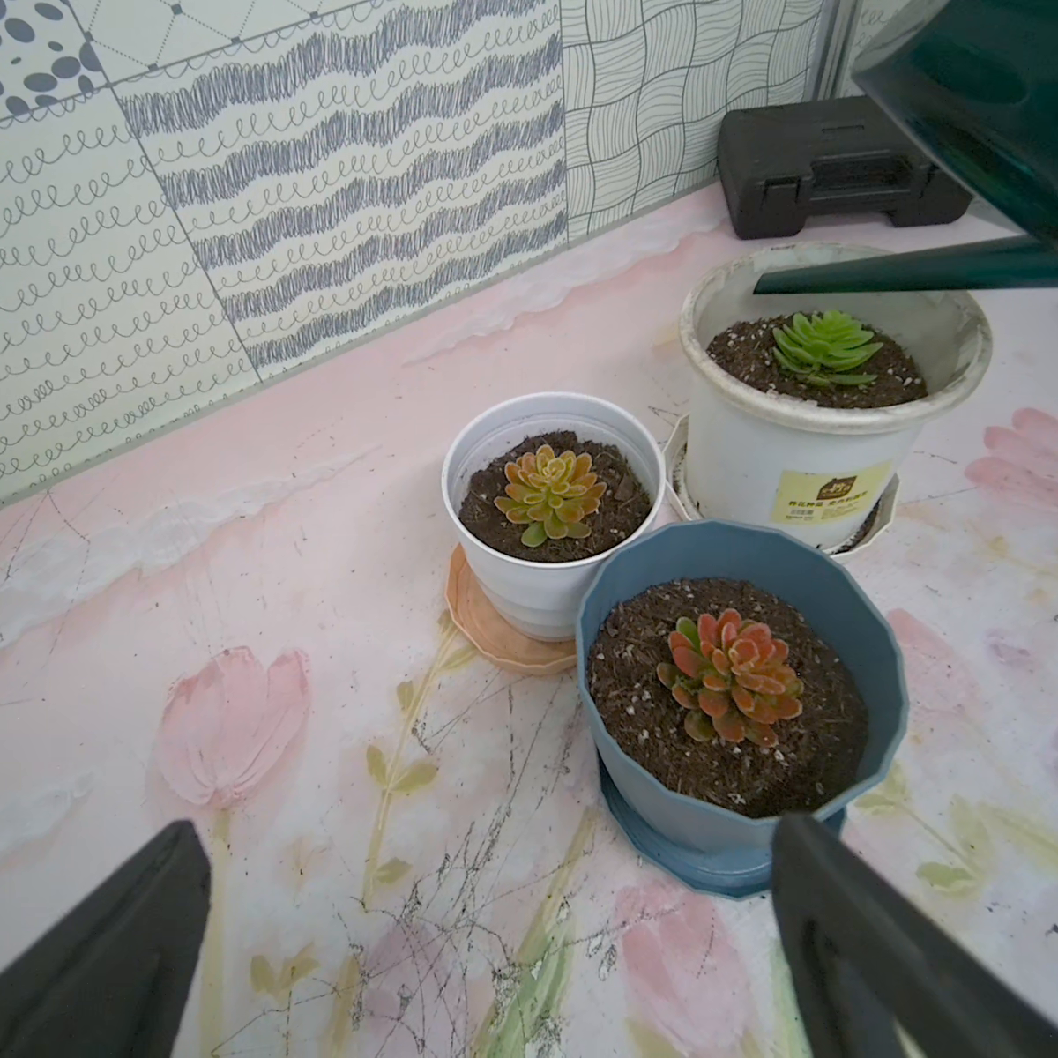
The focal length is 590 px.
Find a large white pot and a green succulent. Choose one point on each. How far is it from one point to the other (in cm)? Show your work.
Large white pot: pixel (792, 465), depth ≈ 35.3 cm
Green succulent: pixel (827, 343), depth ≈ 36.9 cm
Offset across the image ≈ 7.8 cm
Depth offset = 36.9 - 35.3 = 1.6 cm
Distance = √(offset across the image² + depth offset²) = √(7.8² + 1.6²) = 8.0 cm
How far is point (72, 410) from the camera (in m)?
0.60
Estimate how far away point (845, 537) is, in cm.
41.4
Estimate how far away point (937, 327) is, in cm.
37.0
